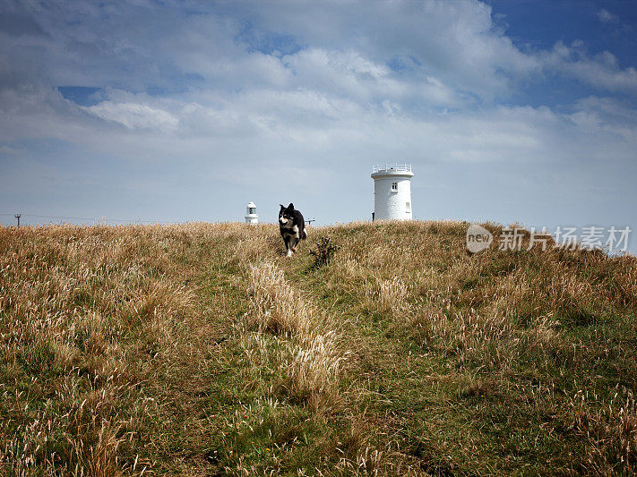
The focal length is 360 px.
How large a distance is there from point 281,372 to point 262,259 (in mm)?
6637

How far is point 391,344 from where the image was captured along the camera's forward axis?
6446mm

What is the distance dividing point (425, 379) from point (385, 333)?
1.61 m

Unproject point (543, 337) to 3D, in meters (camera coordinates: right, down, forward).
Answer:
(3.90, 1.73, 6.36)

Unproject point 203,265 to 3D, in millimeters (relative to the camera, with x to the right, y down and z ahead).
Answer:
(-3341, 788, 10304)

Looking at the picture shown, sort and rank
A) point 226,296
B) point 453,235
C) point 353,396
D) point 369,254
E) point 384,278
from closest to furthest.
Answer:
point 353,396
point 226,296
point 384,278
point 369,254
point 453,235

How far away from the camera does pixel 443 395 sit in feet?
16.1

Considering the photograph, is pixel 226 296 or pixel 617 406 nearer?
pixel 617 406

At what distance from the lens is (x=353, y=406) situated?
173 inches

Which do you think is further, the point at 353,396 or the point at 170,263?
the point at 170,263

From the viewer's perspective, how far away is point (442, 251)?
1232 centimetres

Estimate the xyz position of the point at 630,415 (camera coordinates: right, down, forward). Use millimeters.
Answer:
(3477, 1984, 4126)

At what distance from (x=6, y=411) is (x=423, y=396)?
4.96 metres

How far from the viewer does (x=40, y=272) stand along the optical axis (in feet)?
23.1

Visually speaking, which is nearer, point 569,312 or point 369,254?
point 569,312

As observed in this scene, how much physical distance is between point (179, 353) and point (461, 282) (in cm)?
718

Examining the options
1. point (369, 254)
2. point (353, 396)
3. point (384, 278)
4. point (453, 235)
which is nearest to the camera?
point (353, 396)

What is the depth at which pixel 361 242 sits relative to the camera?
13548mm

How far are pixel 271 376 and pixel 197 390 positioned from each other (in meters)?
0.96

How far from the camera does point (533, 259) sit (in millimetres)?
11395

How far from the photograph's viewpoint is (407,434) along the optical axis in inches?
163

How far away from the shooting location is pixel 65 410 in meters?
3.82

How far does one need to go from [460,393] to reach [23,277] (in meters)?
7.96
